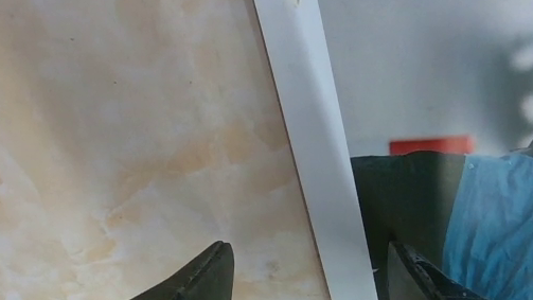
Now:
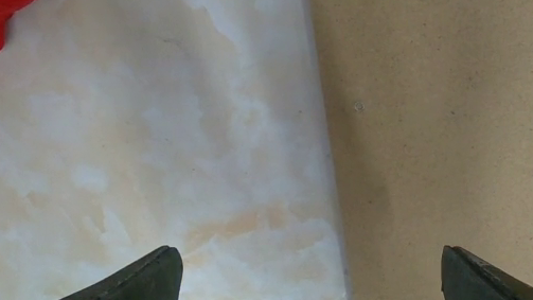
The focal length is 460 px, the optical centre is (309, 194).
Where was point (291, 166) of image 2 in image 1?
[255, 68]
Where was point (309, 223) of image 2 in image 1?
[284, 150]
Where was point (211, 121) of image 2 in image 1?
[133, 5]
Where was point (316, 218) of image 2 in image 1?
[293, 144]
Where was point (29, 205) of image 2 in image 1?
out of view
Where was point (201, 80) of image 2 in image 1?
out of view
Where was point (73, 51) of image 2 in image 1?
out of view
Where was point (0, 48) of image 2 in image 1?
out of view
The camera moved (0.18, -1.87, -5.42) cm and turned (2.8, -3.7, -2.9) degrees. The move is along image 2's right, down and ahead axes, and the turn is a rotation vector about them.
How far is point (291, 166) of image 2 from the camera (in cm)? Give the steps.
Same point in image 1: (255, 68)
Lens distortion: small
Corrected for the turn = (255, 68) rotated by (-2.8, 3.7, 2.9) degrees = (291, 91)
Disparity in y = 91 - 166 = -75 px
Pixels from centre = 91 - 194 = -103 px
Depth = (focal length * move down - pixels from centre * move ahead) / disparity = (460 * (-1.87) - (-103) * (-5.42)) / (-75) = (-860.2 - 558.26) / (-75) = -1418.46 / (-75) = 18.9 cm
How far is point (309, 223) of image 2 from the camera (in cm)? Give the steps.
Same point in image 1: (284, 150)
Lens distortion: small
Corrected for the turn = (284, 150) rotated by (-2.8, 3.7, 2.9) degrees = (315, 172)
Disparity in y = 172 - 223 = -51 px
Pixels from centre = 172 - 194 = -22 px
Depth = (focal length * move down - pixels from centre * move ahead) / disparity = (460 * (-1.87) - (-22) * (-5.42)) / (-51) = (-860.2 - 119.24) / (-51) = -979.44 / (-51) = 19.2 cm
